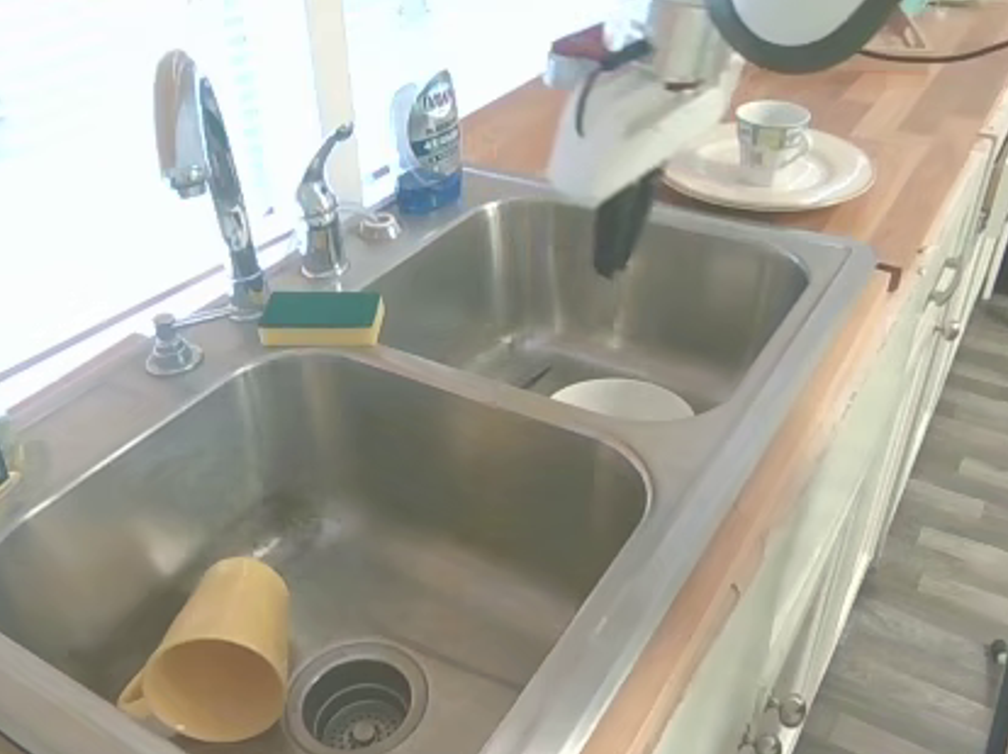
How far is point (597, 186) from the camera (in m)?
0.626
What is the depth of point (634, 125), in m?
0.633
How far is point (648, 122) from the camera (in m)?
0.645
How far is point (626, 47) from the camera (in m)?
0.602
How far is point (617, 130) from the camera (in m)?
0.609
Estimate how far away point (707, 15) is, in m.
0.598
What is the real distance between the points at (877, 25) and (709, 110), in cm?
24.2
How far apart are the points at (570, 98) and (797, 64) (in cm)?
14.5
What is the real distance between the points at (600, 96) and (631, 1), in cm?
6.8
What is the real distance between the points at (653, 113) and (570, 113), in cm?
7.3
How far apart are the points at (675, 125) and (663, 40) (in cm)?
8.6
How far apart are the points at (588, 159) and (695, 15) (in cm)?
10.8
